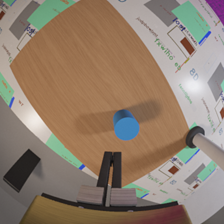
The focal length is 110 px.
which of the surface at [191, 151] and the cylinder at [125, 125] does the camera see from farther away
the surface at [191, 151]
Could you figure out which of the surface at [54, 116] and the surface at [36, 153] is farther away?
the surface at [36, 153]
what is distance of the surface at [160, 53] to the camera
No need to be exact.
27 cm
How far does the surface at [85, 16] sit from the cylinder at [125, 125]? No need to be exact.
32 cm
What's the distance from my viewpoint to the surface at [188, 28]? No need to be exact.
24 cm
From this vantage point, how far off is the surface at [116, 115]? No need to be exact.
29 cm
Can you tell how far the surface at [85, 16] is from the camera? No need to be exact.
23 cm
